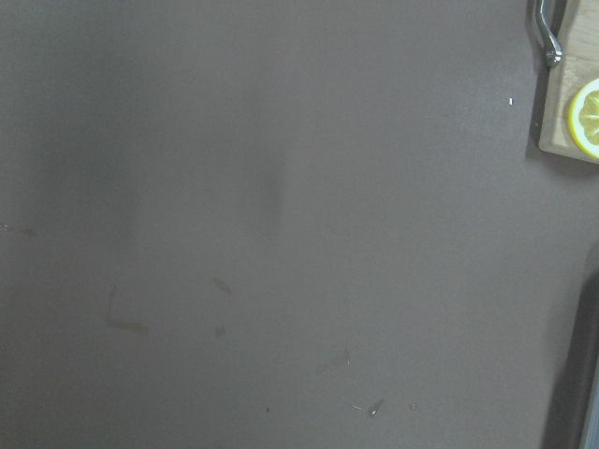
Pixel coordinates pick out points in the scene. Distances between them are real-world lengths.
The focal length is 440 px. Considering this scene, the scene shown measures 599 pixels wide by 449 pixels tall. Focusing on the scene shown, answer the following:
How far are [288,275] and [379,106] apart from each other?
5.25 inches

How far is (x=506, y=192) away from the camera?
1.003 ft

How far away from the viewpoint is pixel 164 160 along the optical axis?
0.29 meters

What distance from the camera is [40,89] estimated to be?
0.29 meters

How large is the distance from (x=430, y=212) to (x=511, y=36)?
143 millimetres

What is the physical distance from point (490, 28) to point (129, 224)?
0.947 feet

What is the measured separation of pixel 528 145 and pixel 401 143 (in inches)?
3.60

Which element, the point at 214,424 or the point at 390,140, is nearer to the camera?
the point at 214,424

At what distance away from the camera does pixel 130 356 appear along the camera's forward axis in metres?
0.28

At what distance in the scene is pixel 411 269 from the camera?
297 mm

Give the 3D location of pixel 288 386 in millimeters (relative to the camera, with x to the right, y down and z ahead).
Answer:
(-7, 105, 287)

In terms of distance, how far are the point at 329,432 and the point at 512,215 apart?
19.4 centimetres

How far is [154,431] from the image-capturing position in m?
0.28

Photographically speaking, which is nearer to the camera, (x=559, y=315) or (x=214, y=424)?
(x=214, y=424)

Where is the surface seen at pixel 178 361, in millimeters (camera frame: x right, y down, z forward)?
(-79, 88, 283)

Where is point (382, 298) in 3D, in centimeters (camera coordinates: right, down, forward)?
(5.6, 4.9, 29.5)

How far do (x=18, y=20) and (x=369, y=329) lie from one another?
1.034 ft

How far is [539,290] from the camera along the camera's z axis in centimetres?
30.3

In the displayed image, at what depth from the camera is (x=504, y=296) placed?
301mm

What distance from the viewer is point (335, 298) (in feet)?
0.96

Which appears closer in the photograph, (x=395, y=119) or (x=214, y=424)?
(x=214, y=424)
